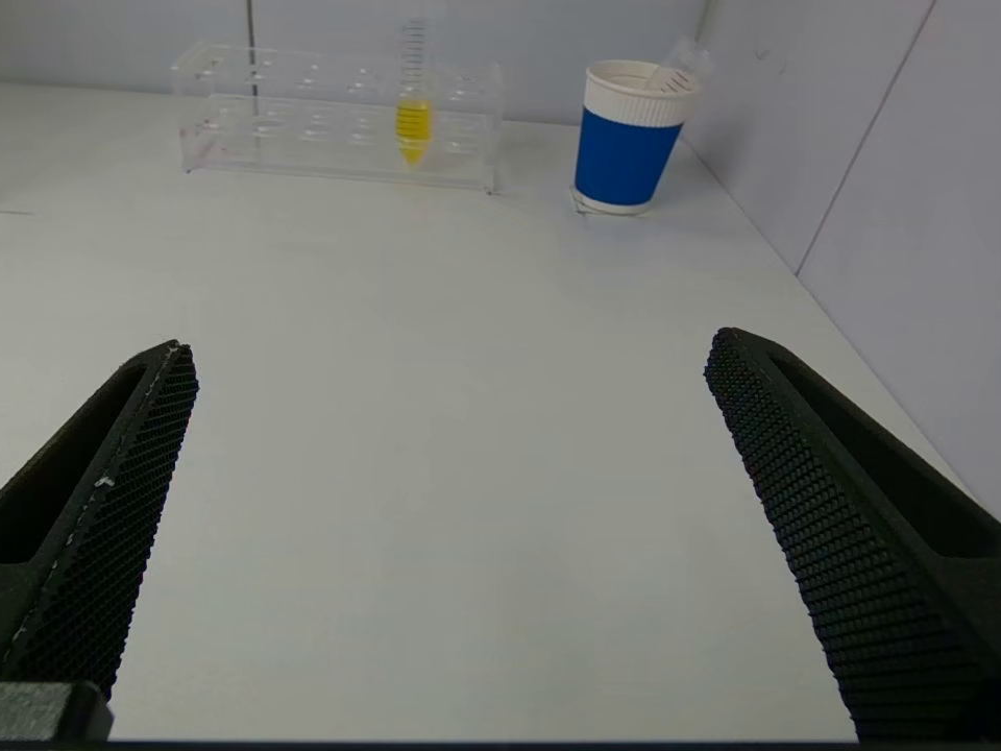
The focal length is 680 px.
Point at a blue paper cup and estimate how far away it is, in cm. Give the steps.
Pixel: (632, 121)
Endpoints: (627, 213), (645, 63)
Apparent size = sqrt((645 - 627)^2 + (213 - 63)^2) = 151 px
Physical size: about 11.0 cm
Distance = focal length * physical size / apparent size = 680 * 11.0 / 151 = 49.5 cm
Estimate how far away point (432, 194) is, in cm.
50.6
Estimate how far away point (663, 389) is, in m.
0.34
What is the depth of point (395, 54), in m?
0.62
